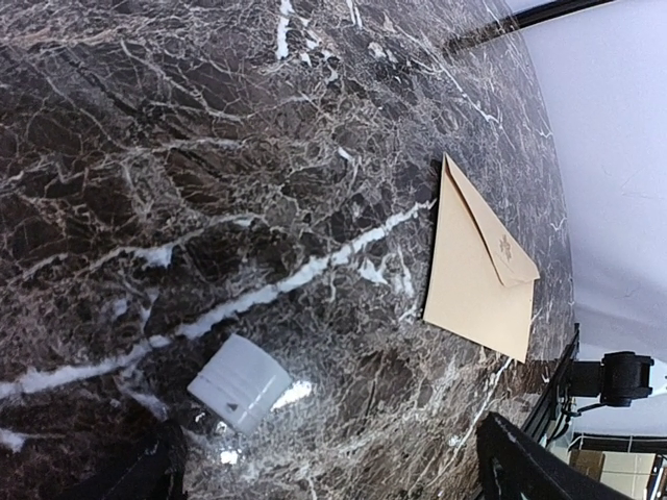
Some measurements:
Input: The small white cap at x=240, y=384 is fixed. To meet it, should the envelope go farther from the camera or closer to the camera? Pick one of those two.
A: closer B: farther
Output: A
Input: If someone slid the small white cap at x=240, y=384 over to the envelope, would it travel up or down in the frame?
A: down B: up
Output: B
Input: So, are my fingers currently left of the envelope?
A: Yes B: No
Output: A
